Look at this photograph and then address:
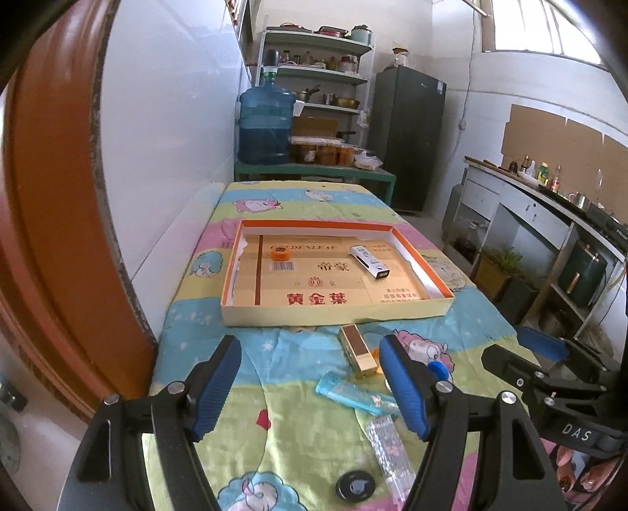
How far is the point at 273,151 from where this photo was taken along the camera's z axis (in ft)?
3.33

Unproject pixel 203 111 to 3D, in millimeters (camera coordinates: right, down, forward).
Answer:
(-222, -336, 379)

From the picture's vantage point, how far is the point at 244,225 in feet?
1.38

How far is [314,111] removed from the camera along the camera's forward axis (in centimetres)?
193.1

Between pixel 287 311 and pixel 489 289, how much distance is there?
4.686 ft

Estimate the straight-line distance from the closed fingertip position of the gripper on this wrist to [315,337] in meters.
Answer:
0.13

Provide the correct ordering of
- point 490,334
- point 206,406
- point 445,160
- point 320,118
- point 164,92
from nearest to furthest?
point 206,406 < point 164,92 < point 490,334 < point 320,118 < point 445,160

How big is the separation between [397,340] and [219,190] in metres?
0.68

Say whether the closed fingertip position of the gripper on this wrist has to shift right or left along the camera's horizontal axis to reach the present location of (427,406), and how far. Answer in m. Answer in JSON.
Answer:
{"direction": "right", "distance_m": 0.039}

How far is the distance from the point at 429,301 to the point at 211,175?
0.55 metres

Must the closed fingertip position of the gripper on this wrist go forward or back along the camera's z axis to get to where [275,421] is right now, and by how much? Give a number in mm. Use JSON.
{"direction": "forward", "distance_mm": 45}

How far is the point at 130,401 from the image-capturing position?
6.3 centimetres

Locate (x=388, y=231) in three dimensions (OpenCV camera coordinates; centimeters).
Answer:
(15.8, -8.8, 47.0)

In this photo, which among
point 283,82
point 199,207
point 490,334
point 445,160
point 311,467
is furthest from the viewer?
point 445,160

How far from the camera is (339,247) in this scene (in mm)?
429

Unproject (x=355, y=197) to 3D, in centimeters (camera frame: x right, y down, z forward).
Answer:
(13.9, -24.4, 72.7)

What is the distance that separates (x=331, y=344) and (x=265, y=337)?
71 mm

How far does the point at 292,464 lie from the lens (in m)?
0.15

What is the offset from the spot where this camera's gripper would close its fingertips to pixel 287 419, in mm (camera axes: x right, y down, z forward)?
(-20, 89, 49)

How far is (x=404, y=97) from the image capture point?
156.8 cm

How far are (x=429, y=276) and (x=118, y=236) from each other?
1.329 feet

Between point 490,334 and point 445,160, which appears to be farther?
point 445,160

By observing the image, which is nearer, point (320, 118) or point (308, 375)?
point (308, 375)

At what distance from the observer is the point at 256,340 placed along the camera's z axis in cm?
24.4

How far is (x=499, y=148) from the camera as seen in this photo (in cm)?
132.3

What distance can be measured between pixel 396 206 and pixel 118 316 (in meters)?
2.40

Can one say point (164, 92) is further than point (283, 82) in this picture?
No
